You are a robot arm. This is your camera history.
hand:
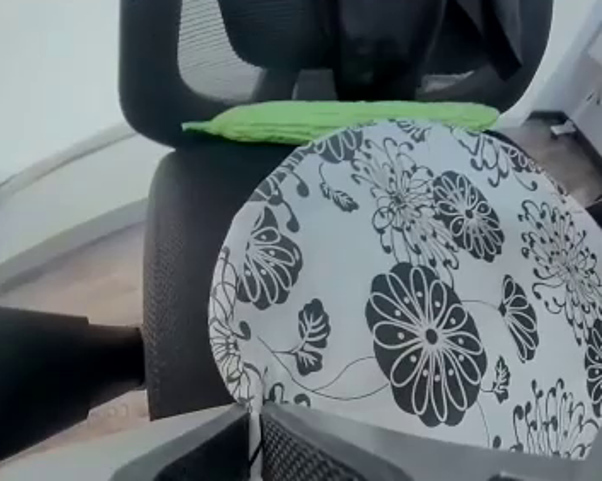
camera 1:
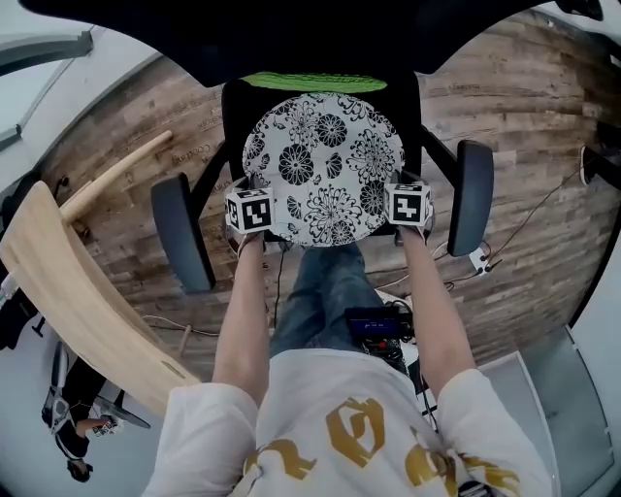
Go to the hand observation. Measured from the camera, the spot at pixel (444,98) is 272 millimeters away.
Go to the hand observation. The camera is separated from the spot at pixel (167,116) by 210 millimeters.
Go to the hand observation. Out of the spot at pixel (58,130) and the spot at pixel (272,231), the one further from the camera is the spot at pixel (58,130).
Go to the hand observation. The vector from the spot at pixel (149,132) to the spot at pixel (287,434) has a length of 266 millimeters.
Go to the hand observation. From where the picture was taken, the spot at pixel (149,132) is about 216 millimeters away.
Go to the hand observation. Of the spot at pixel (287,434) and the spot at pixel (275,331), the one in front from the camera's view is the spot at pixel (287,434).
